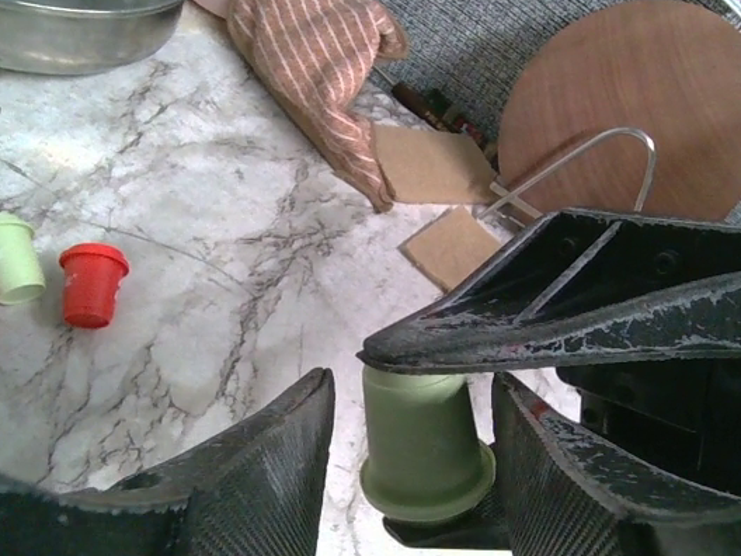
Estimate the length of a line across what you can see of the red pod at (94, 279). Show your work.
True span ≈ 4.9 cm
Opposite edges: (94, 243), (94, 327)
Apparent span = 327 − 243 = 84 px
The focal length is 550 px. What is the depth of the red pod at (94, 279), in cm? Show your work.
Distance from the camera = focal length × true span / apparent span = 550 × 4.9 / 84 = 32.1 cm
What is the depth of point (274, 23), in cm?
49.1
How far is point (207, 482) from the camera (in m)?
0.076
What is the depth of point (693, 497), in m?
0.066
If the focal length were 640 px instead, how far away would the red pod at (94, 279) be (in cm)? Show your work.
Distance from the camera = focal length × true span / apparent span = 640 × 4.9 / 84 = 37.3 cm
